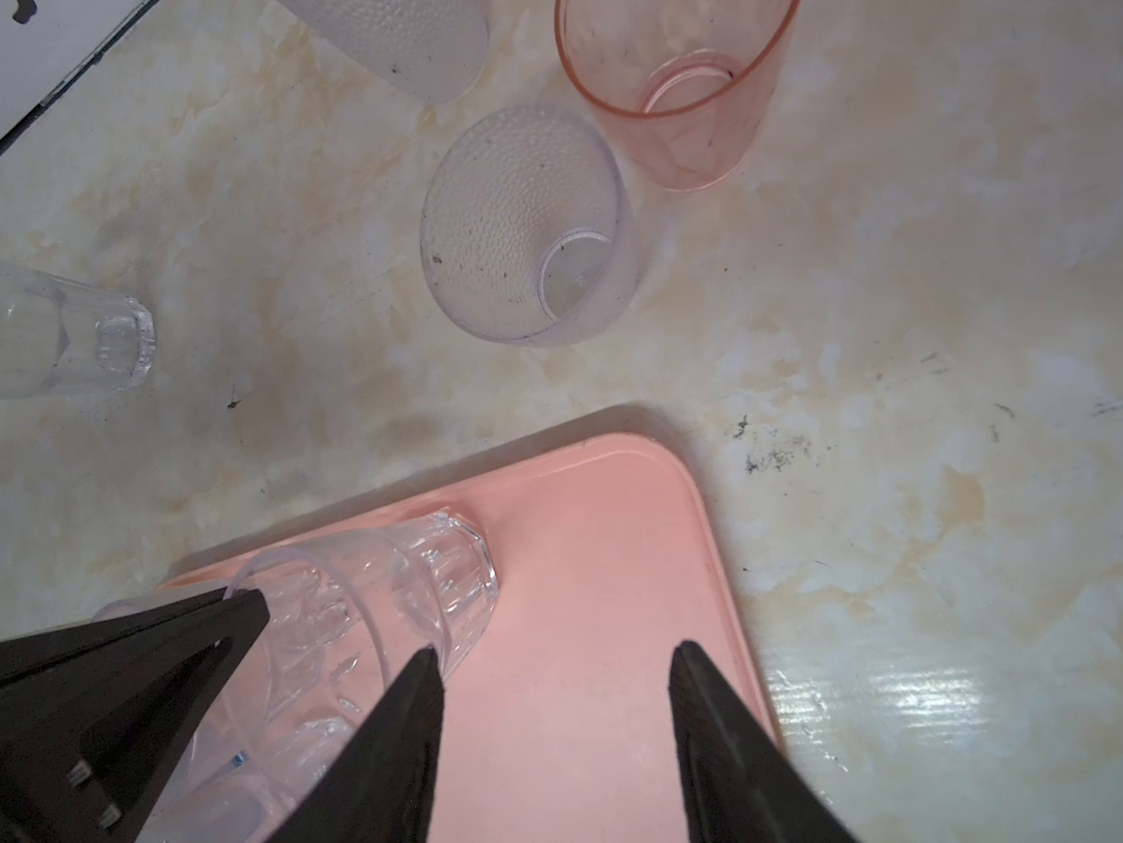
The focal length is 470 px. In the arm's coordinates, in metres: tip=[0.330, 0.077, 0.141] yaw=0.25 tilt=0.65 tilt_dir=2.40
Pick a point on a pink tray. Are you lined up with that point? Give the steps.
Pink tray: at (557, 753)
Going straight down, the gripper lands at: (656, 540)
Gap right in the picture ≈ -0.049 m
Gap up in the picture ≈ -0.100 m
Picture right, in the arm's axes = (cos(yaw), sin(yaw)) = (cos(0.25), sin(0.25)) = (0.969, 0.247)
Picture up, in the arm's axes = (-sin(yaw), cos(yaw)) = (-0.247, 0.969)
Move = gap right × picture right + gap up × picture up = -0.049 × (0.969, 0.247) + (-0.100) × (-0.247, 0.969) = (-0.023, -0.109) m
New position = tip + move = (0.330, 0.077) + (-0.023, -0.109) = (0.307, -0.032) m
Length of the move = √((-0.023)² + (-0.109)²) = 0.111 m
Lined up (within 0.02 m)? 0.111 ≥ 0.02, so no
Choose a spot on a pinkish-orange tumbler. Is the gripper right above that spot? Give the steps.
Pinkish-orange tumbler: at (674, 65)
Going straight down, the gripper lands at: (656, 540)
Gap right in the picture ≈ 0.013 m
Gap up in the picture ≈ 0.199 m
Picture right, in the arm's axes = (cos(yaw), sin(yaw)) = (cos(0.25), sin(0.25)) = (0.969, 0.247)
Picture up, in the arm's axes = (-sin(yaw), cos(yaw)) = (-0.247, 0.969)
Move = gap right × picture right + gap up × picture up = 0.013 × (0.969, 0.247) + 0.199 × (-0.247, 0.969) = (-0.037, 0.196) m
New position = tip + move = (0.330, 0.077) + (-0.037, 0.196) = (0.293, 0.273) m
Length of the move = √((-0.037)² + 0.196²) = 0.199 m
Lined up (within 0.02 m)? 0.199 ≥ 0.02, so no
